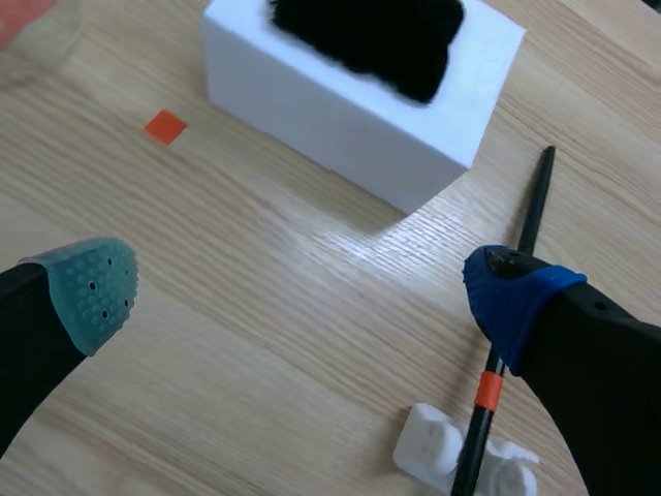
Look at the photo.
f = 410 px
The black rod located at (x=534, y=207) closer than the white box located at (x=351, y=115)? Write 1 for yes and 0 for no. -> 0
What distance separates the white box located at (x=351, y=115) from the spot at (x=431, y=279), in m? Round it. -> ~0.13 m
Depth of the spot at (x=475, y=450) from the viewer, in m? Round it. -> ~0.22 m
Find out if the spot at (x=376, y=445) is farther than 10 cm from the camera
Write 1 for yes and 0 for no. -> 1
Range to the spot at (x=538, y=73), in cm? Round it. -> ~35 cm
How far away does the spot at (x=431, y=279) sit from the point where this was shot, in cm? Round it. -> ~28 cm
